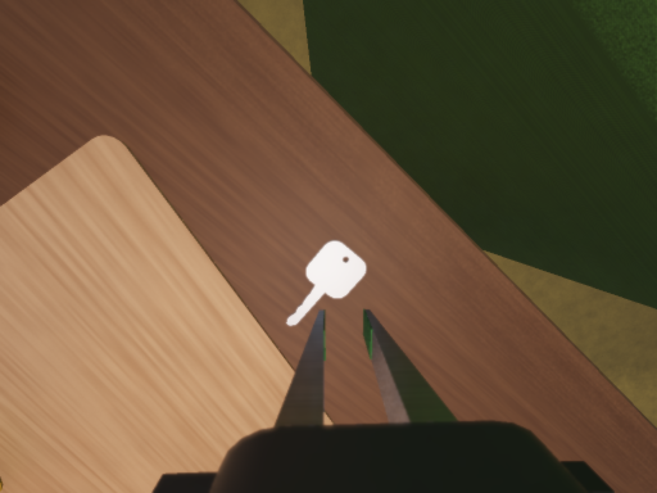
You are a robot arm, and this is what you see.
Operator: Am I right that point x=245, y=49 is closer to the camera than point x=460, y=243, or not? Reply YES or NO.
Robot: YES
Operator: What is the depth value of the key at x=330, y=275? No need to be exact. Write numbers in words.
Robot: one hundred twenty-nine millimetres
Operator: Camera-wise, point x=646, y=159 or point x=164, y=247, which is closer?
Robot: point x=164, y=247
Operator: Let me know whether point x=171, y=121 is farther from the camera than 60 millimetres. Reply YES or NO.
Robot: YES
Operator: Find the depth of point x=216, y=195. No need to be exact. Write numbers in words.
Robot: one hundred twenty-two millimetres
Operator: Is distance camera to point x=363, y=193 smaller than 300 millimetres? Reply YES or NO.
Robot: YES
